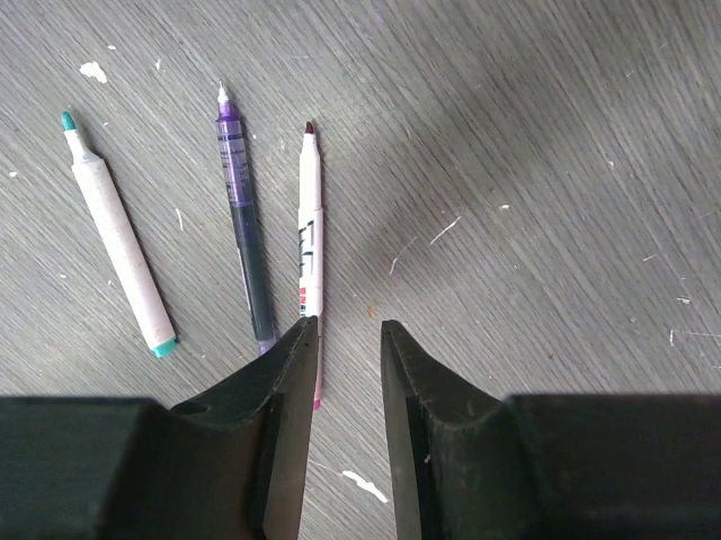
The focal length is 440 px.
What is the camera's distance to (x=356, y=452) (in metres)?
0.23

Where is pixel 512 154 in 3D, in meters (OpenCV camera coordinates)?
(0.060, -0.046, 0.168)

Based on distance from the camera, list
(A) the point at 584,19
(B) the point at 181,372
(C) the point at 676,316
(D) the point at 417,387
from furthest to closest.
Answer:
1. (B) the point at 181,372
2. (C) the point at 676,316
3. (A) the point at 584,19
4. (D) the point at 417,387

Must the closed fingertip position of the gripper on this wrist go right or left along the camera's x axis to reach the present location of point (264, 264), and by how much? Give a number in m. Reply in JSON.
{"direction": "left", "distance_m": 0.038}

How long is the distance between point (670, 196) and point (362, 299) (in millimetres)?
129

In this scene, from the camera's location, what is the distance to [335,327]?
0.673 feet

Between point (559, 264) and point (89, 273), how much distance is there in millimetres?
213

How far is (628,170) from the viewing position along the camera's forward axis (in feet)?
0.54

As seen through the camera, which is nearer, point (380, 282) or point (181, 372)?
point (380, 282)

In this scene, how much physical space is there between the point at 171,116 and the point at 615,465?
0.617ft

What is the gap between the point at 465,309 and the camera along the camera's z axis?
0.20 meters

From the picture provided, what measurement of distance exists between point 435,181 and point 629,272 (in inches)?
3.51

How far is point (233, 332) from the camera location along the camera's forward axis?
0.697ft

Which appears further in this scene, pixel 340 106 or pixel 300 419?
pixel 340 106

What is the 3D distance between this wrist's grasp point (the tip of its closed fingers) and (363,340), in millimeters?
59

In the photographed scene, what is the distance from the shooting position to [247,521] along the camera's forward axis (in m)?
0.07

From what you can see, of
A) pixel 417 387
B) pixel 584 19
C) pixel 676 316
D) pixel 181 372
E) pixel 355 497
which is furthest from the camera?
pixel 355 497

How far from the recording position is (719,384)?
196mm

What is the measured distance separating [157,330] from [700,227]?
23.4 cm

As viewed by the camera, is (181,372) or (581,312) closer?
(581,312)

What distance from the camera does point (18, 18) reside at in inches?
6.62

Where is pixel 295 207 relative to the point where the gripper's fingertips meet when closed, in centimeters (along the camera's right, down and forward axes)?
(-2.2, -4.6, 3.6)

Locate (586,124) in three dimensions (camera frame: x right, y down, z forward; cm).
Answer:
(8.5, -5.6, 16.1)

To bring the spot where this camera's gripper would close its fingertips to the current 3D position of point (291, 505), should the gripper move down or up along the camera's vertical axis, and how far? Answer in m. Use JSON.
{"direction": "down", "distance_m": 0.030}

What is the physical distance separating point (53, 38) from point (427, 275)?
6.89 inches

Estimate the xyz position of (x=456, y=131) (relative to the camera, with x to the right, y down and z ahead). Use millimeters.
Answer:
(39, -55, 167)

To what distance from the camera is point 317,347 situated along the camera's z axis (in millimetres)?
145
